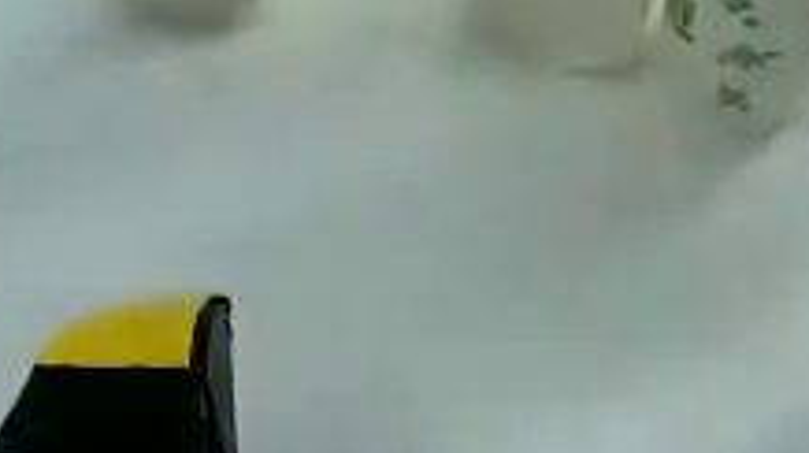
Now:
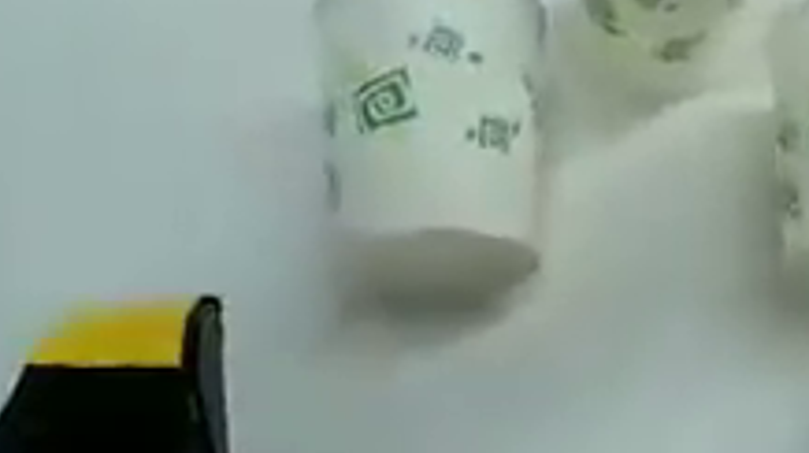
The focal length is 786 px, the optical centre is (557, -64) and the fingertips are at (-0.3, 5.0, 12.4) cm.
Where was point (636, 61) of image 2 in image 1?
out of view
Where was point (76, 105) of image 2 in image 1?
out of view
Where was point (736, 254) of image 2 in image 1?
[448, 5]
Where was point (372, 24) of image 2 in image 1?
out of view
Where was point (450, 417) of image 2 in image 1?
[172, 105]
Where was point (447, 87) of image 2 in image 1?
out of view
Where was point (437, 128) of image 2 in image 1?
out of view
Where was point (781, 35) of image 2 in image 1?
out of view
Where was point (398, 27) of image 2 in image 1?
out of view
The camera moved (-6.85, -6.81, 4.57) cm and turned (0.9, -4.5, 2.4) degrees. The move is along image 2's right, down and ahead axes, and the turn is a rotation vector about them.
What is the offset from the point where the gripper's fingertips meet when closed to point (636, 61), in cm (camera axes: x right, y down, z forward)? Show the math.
In image 1: out of view, so can't triangulate
Estimated depth ≈ 26.4 cm
Right of the camera = (x − centre x) × depth / focal length = (636 − 557) × 26.4 / 786 = 2.7 cm
Down from the camera = (y − centre y) × depth / focal length = (61 − (-64)) × 26.4 / 786 = 4.2 cm
Offset = (right, down, depth) − fingertips = (2.7, 4.2, 26.4) − (-0.3, 5.0, 12.4) = (3.0, -0.8, 14.0) cm
Between the fingers? no
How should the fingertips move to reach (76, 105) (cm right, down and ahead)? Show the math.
In image 1: out of view, so can't triangulate
Estimated depth ≈ 24.9 cm
Right of the camera ≈ -18.0 cm
Down from the camera ≈ 6.3 cm
Offset = (right, down, depth) − fingertips = (-18.0, 6.3, 24.9) − (-0.3, 5.0, 12.4) = (-17.7, 1.3, 12.5) cm
Between the fingers? no
